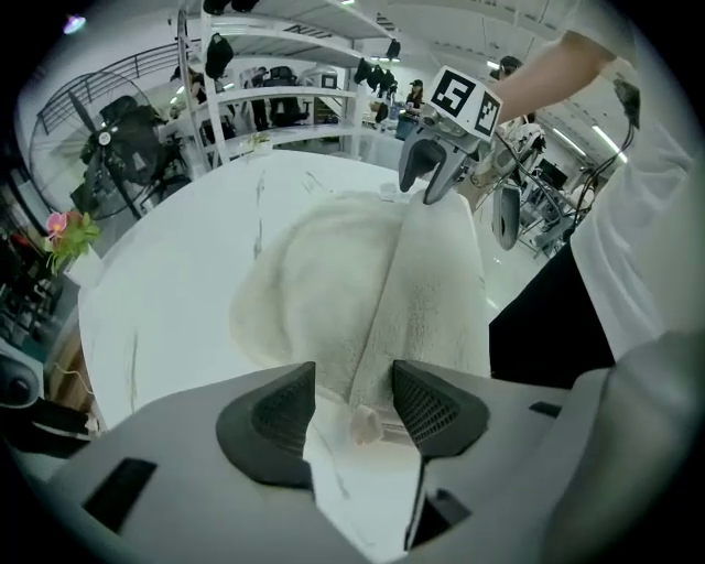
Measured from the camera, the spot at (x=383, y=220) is 25 centimetres away.
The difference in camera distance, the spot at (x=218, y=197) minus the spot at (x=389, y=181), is -8 centimetres.
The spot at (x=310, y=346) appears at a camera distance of 13 centimetres.
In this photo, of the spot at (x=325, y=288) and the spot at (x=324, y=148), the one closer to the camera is the spot at (x=325, y=288).
